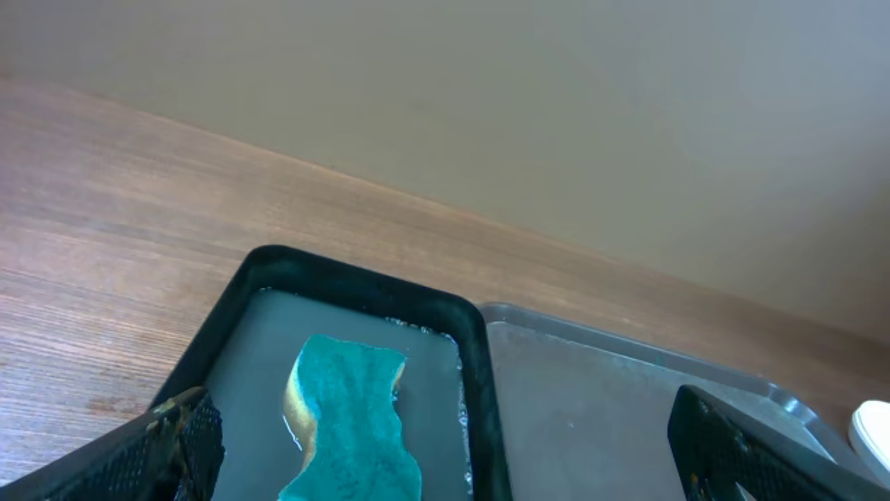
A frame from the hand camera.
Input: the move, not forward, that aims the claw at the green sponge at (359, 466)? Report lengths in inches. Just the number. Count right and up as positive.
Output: -1.7, -4.9
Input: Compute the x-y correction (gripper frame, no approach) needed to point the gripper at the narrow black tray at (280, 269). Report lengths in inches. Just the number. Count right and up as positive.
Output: -5.1, -3.7
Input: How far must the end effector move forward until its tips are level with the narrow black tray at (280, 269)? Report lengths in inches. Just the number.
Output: 9.4
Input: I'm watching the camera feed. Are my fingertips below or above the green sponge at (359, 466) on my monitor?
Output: above
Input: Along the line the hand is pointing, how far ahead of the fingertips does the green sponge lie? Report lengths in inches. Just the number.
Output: 3.3
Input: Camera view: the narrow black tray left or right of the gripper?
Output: left
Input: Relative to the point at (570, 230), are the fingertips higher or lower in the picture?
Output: lower
